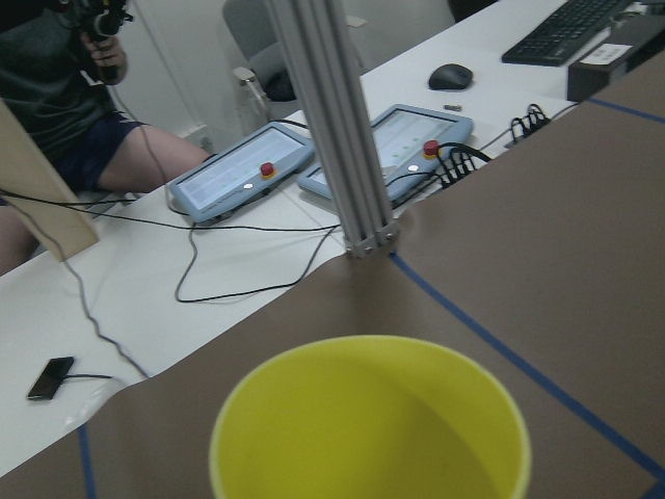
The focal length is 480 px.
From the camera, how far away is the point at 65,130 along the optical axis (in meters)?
1.19

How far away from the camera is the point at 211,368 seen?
0.55 m

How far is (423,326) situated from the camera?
50.3cm

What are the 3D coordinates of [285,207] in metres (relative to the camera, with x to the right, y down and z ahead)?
(-0.090, -0.084, 0.919)

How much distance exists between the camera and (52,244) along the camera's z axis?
993 millimetres

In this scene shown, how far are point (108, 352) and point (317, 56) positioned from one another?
0.58 meters

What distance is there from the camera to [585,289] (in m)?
0.48

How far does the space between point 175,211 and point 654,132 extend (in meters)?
0.86

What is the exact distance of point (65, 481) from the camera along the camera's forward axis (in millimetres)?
493

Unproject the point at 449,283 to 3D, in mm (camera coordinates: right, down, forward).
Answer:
(130, 35, 536)

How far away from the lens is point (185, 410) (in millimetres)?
515

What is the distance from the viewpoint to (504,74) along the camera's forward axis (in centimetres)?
103.8

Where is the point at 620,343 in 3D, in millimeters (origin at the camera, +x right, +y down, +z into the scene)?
(256, 82, 428)

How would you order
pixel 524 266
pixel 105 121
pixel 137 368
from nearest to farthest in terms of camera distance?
1. pixel 524 266
2. pixel 137 368
3. pixel 105 121

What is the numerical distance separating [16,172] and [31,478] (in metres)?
0.63

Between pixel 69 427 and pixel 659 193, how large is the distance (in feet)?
2.68

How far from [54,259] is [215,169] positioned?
0.39 metres

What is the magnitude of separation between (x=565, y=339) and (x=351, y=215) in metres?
0.26

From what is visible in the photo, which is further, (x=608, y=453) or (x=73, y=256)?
(x=73, y=256)

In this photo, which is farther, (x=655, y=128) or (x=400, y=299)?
(x=655, y=128)

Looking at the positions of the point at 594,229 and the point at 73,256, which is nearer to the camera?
the point at 594,229

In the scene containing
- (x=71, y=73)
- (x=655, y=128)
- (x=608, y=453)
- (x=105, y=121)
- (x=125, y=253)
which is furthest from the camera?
(x=105, y=121)

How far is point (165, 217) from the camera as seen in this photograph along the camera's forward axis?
3.351ft
